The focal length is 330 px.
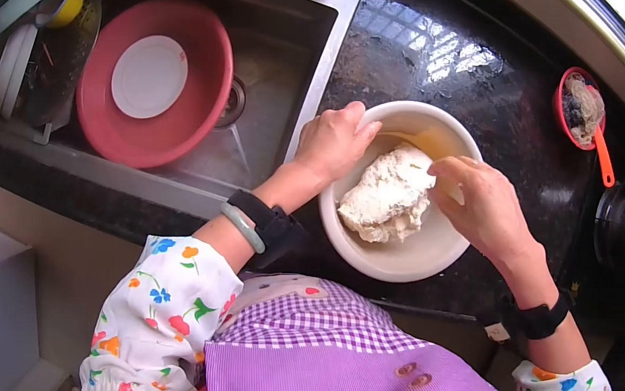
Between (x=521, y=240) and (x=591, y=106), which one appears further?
(x=591, y=106)

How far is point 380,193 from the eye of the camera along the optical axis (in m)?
0.435

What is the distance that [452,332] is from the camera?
1.779 ft

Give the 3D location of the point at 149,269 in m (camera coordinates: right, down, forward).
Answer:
(-0.143, 0.061, 0.258)

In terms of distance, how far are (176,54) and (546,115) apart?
2.498 ft

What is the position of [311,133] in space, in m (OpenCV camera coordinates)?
(-0.001, -0.071, 0.376)

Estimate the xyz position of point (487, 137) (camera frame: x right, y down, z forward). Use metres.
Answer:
(0.307, -0.107, 0.526)

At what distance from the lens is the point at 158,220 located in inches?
18.44

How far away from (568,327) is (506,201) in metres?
0.147

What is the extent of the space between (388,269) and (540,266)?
0.200 meters

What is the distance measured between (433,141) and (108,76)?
0.653 metres

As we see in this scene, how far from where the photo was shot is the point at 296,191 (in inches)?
13.27

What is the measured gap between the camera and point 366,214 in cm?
42.8

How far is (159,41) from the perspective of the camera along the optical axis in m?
0.590

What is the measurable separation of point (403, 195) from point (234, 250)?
235 mm

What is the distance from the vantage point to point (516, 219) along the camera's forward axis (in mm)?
266

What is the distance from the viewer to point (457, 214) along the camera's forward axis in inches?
12.16

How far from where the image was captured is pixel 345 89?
484 mm

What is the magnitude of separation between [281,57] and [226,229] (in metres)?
0.496
